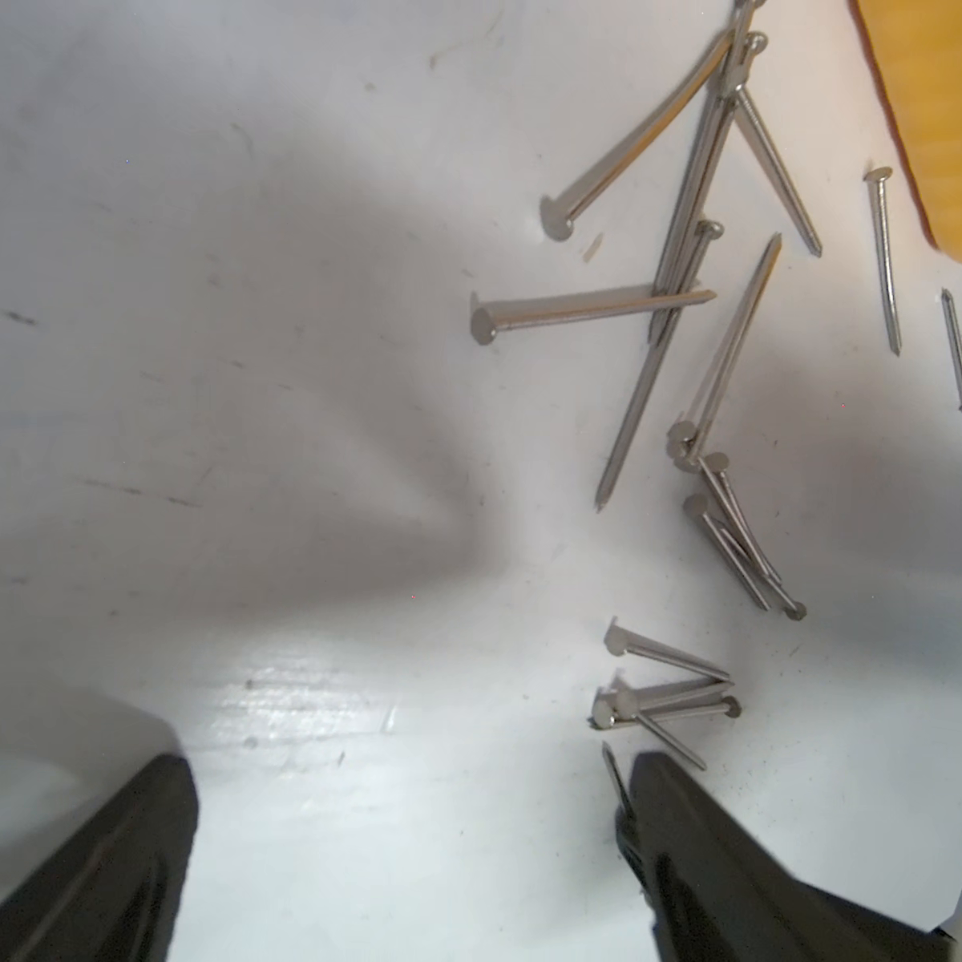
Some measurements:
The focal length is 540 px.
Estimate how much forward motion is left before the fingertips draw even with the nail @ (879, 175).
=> Approximately 138 millimeters.
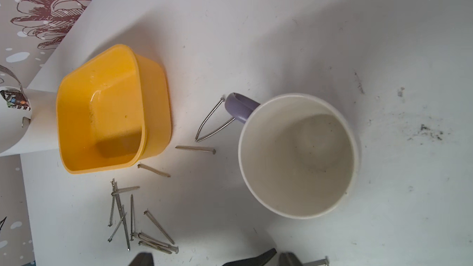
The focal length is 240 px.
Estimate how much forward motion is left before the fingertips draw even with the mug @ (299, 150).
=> Approximately 157 millimeters.
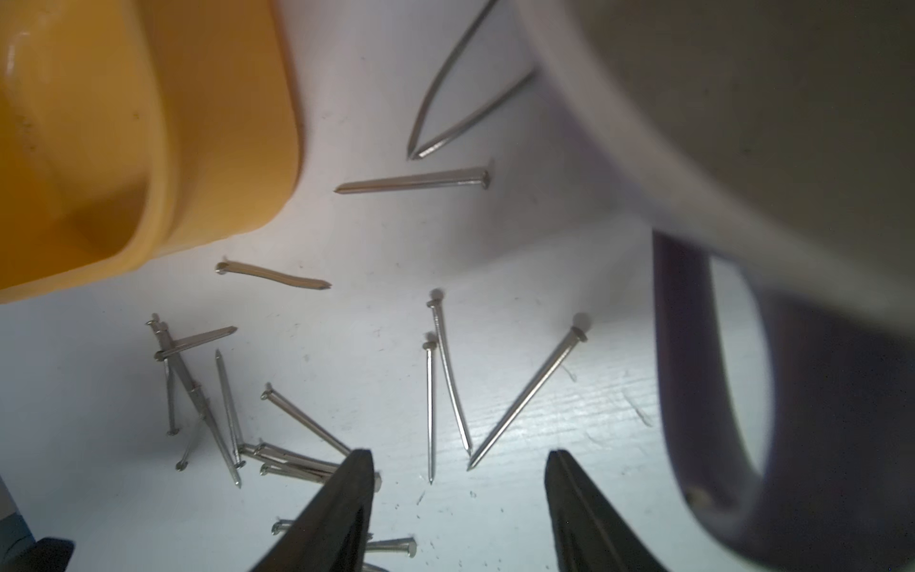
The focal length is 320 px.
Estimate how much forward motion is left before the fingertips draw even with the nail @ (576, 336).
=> Approximately 47 millimeters.
